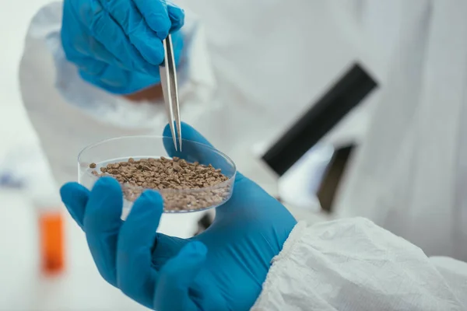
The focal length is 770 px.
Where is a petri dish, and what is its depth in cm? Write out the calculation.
Position in the image: (159, 153)
Edges: (78, 156), (233, 183)
Size in the image = sqrt((233 - 78)**2 + (183 - 156)**2) = 157 px
Physical size ~ 9.7 cm
Distance from the camera = focal length * physical size / size in the image = 770 * 9.7 / 157 = 47.6 cm
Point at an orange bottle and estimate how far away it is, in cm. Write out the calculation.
Position in the image: (51, 241)
Edges: (50, 209), (52, 274)
Size in the image = sqrt((52 - 50)**2 + (274 - 209)**2) = 65 px
Physical size ~ 5.8 cm
Distance from the camera = focal length * physical size / size in the image = 770 * 5.8 / 65 = 68.7 cm
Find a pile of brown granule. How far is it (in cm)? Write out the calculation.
Position in the image: (170, 182)
Edges: (89, 166), (228, 191)
Size in the image = sqrt((228 - 89)**2 + (191 - 166)**2) = 141 px
Physical size ~ 8.2 cm
Distance from the camera = focal length * physical size / size in the image = 770 * 8.2 / 141 = 44.8 cm
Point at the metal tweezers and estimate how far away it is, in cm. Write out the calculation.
Position in the image: (171, 90)
Edges: (166, 37), (176, 149)
Size in the image = sqrt((176 - 166)**2 + (149 - 37)**2) = 112 px
Physical size ~ 6.9 cm
Distance from the camera = focal length * physical size / size in the image = 770 * 6.9 / 112 = 47.4 cm
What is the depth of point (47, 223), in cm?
69.1
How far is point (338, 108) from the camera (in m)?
0.668
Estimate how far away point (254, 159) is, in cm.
75.1
